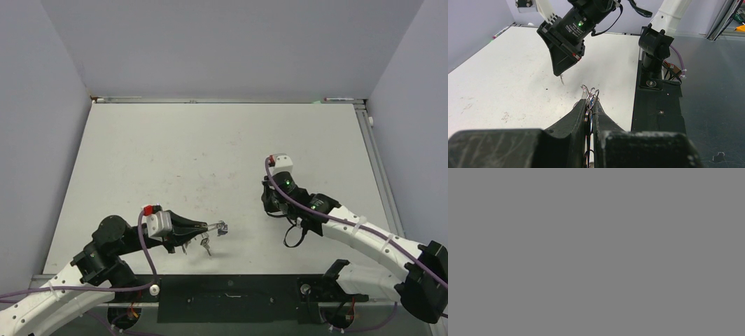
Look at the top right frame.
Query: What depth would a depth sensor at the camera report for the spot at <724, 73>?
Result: Approx. 20.2 inches
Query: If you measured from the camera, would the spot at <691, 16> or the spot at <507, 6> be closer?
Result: The spot at <691, 16>
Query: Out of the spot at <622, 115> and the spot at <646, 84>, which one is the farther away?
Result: The spot at <646, 84>
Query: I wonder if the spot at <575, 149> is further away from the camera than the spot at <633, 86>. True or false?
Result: False
